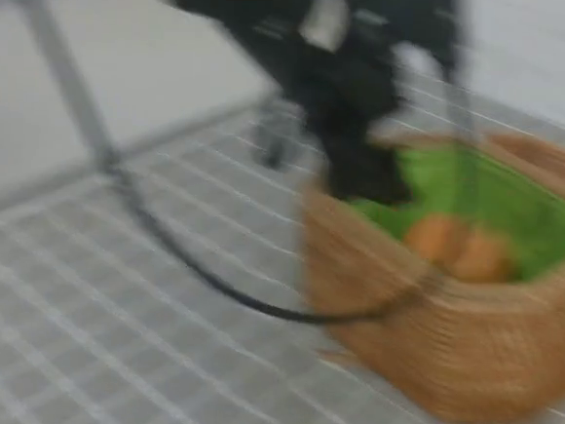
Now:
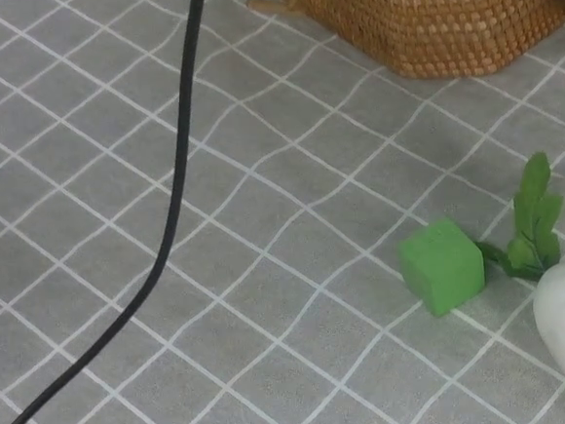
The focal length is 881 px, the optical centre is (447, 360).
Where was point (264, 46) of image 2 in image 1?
[322, 387]
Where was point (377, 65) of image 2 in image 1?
[419, 410]
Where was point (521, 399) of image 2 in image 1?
out of view
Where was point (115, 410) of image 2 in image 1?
out of view
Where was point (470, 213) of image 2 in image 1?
out of view
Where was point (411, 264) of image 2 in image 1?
out of view
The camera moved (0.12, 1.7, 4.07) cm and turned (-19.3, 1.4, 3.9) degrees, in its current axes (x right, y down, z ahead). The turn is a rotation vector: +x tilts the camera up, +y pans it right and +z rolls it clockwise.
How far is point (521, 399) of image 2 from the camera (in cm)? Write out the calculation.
Same point in image 1: out of view, so can't triangulate
Depth: about 46.9 cm
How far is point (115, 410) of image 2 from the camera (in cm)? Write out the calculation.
Same point in image 1: out of view, so can't triangulate
Depth: about 47.9 cm
